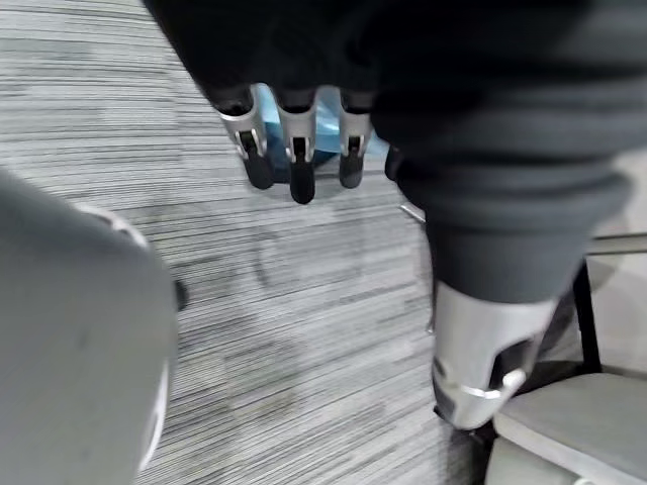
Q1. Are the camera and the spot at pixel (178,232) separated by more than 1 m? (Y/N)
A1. N

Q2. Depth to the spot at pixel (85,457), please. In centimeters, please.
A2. about 14 cm

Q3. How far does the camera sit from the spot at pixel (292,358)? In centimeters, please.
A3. about 61 cm

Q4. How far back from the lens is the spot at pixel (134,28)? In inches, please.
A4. about 20 in

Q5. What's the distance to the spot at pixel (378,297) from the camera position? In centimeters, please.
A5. about 70 cm

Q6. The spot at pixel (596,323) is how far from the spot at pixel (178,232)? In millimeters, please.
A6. about 1187 mm

